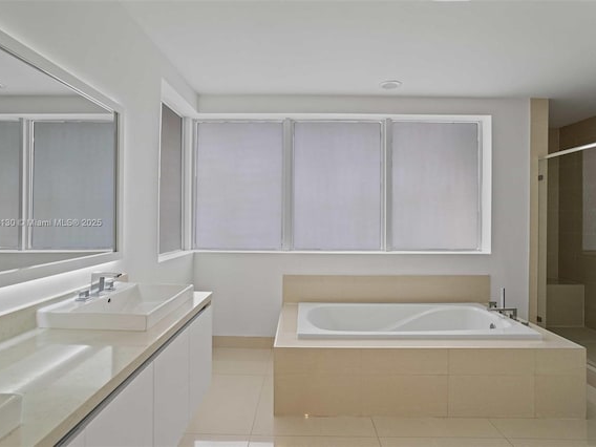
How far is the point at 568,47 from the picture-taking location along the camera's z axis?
2748mm

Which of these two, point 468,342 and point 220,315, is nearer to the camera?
point 468,342

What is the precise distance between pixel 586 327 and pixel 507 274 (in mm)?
756

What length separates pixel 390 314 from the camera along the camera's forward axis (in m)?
3.68

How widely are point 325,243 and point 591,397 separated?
243 centimetres

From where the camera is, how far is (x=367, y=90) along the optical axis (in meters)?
3.70

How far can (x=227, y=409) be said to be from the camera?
274 cm

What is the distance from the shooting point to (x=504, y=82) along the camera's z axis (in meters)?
3.44

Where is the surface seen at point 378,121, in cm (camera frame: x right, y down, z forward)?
(81, -103, 410)

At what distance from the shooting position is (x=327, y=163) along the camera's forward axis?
13.5ft

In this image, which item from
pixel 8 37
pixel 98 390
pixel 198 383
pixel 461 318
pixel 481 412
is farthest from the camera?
pixel 461 318

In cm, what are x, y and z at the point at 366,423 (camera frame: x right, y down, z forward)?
(43, 125, 256)

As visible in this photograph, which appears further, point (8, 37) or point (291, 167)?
point (291, 167)

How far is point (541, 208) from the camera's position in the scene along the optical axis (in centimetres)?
387

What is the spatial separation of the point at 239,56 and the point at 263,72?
0.36m

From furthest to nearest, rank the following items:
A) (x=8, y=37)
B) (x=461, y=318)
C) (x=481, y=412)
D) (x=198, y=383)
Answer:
1. (x=461, y=318)
2. (x=481, y=412)
3. (x=198, y=383)
4. (x=8, y=37)

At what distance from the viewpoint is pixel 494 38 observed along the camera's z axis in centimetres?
263

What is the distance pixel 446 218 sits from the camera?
13.4 ft

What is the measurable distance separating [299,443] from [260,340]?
5.61 ft

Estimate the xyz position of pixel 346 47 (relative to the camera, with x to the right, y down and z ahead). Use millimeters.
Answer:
(332, -1195, 2781)

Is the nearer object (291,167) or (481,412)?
(481,412)

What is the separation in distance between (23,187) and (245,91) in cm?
252

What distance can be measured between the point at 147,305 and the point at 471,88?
3.18 meters
